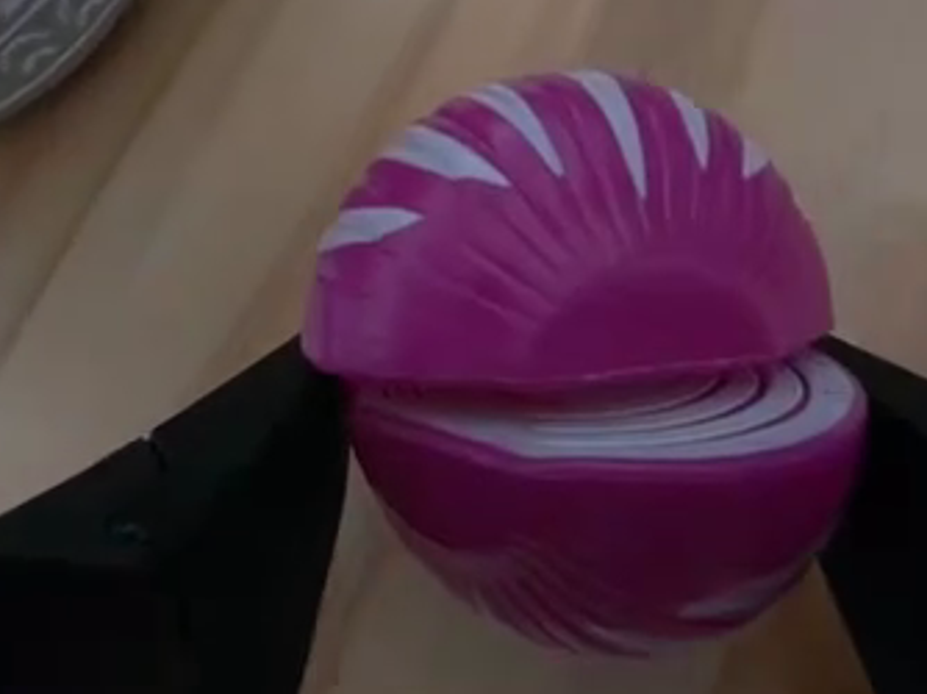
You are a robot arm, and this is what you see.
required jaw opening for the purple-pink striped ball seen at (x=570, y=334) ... 5.0 centimeters
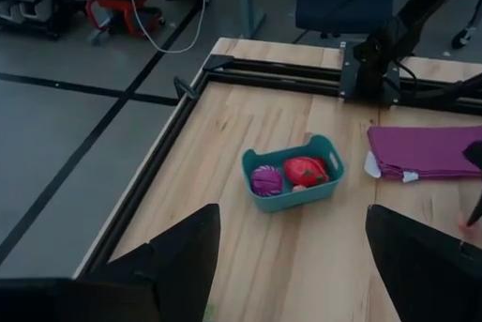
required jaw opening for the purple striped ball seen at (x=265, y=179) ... 5.1 centimeters
